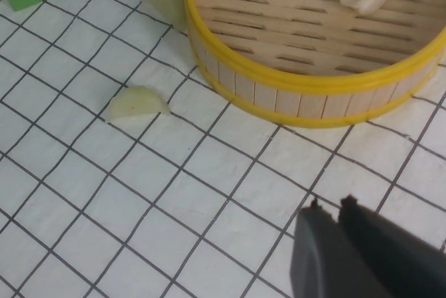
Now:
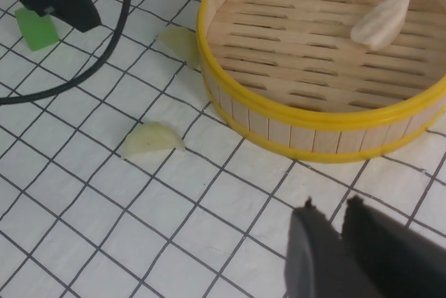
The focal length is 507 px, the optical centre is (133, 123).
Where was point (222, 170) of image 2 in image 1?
[207, 134]
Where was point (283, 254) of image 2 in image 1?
[266, 218]
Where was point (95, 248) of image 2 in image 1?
[78, 212]
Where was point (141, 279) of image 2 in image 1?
[124, 242]
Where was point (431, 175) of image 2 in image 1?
[415, 141]
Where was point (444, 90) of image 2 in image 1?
[431, 55]
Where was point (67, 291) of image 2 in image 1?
[50, 254]
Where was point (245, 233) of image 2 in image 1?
[228, 197]
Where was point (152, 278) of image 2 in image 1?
[135, 241]
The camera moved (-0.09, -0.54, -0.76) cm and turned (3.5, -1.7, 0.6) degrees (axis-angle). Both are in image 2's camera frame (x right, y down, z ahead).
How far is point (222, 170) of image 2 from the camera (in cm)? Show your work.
Match in image 1: (207, 134)
Lens distortion: small
With the camera's turn undone = (207, 134) rotated by (-3.5, 1.7, -0.6) degrees = (223, 164)
Shift in y = 164 - 170 = -6 px, too small to triangulate
Depth: about 45.0 cm
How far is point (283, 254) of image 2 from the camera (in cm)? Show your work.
Match in image 1: (266, 218)
Lens distortion: small
With the camera's turn undone = (266, 218) rotated by (-3.5, 1.7, -0.6) degrees = (285, 250)
Shift in y = 250 - 254 = -4 px, too small to triangulate
Depth: about 39.9 cm
